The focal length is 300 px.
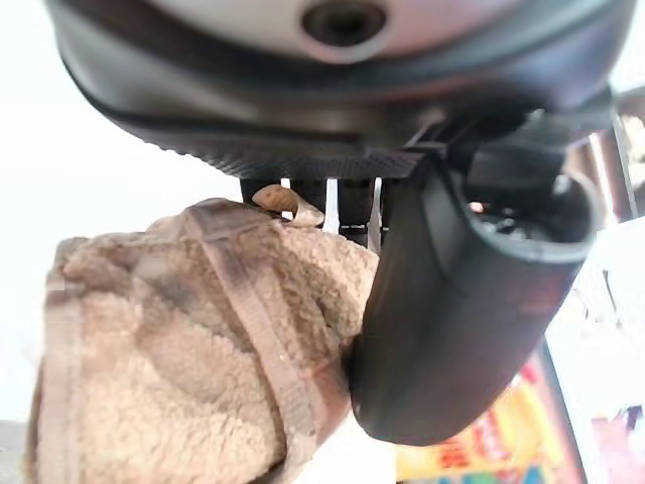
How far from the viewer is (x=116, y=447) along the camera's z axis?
70 millimetres

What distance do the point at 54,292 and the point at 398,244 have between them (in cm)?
9.4

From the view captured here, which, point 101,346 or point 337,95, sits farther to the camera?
point 101,346

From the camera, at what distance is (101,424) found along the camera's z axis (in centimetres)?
7.2

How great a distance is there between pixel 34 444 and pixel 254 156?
0.080 m

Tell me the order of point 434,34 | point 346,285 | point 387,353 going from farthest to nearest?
point 346,285, point 387,353, point 434,34

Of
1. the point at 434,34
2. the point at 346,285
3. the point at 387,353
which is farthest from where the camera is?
the point at 346,285

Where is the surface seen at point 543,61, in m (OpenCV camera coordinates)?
(0.030, -0.028, 0.043)

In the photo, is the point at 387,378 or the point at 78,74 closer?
the point at 78,74

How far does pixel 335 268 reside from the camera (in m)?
0.095

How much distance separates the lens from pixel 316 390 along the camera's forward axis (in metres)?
0.077

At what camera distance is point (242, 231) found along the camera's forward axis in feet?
0.304

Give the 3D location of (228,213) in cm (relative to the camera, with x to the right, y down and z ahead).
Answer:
(-3.5, -1.4, 9.8)

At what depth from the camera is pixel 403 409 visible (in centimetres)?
7.2

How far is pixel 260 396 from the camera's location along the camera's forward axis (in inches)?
3.05

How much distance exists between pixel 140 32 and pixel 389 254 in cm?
5.4

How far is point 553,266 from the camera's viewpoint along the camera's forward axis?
1.91 inches

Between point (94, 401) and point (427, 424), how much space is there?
0.081 meters

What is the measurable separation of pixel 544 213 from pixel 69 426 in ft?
0.359

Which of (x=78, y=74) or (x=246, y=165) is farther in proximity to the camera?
(x=246, y=165)

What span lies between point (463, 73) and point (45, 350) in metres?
0.107

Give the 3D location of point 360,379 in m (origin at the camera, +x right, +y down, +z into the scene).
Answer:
(0.006, 0.031, 0.076)

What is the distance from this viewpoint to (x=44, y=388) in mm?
69
